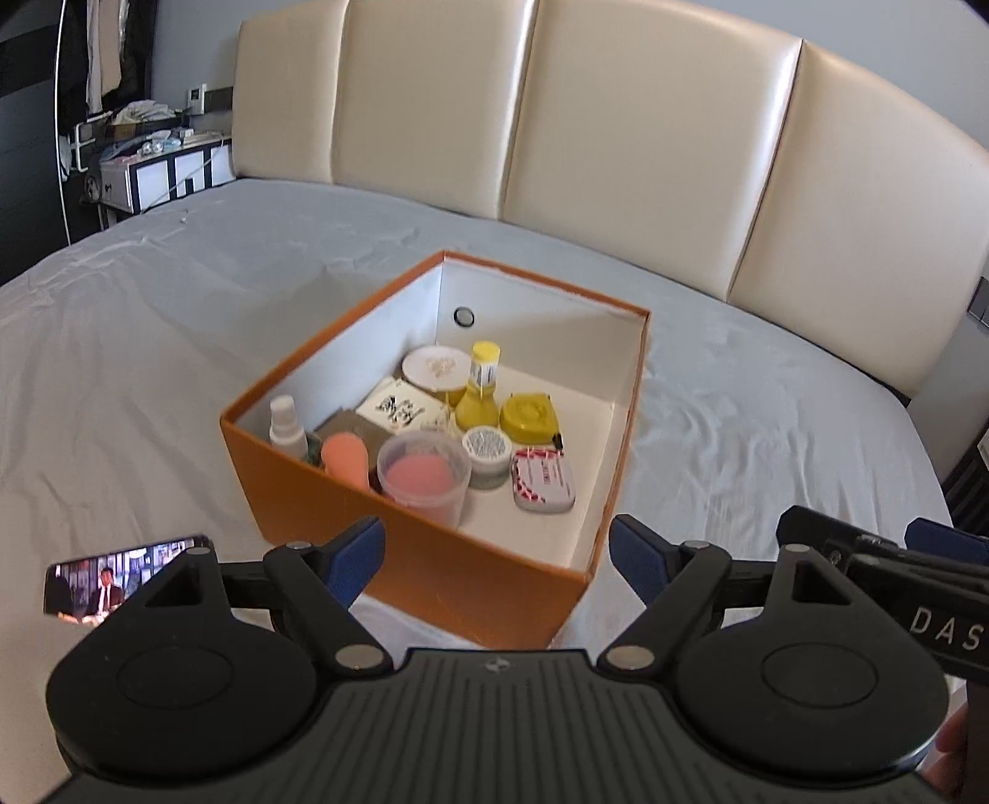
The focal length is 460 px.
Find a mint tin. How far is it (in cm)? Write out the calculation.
Pixel: (544, 480)
Edges: (512, 480), (573, 480)
Apparent span = 573 − 512 = 61 px
Physical span ≈ 5.1 cm
Depth = focal length × physical span / apparent span = 460 × 5.1 / 61 = 38.5 cm
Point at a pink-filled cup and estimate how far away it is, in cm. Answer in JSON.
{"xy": [424, 477], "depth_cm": 31.9}
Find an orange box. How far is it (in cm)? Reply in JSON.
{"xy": [427, 557], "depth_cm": 22.8}
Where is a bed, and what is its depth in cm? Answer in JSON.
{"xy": [155, 347], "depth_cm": 44.7}
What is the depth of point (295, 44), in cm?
79.1
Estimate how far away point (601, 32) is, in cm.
57.8
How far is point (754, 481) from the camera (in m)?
0.41
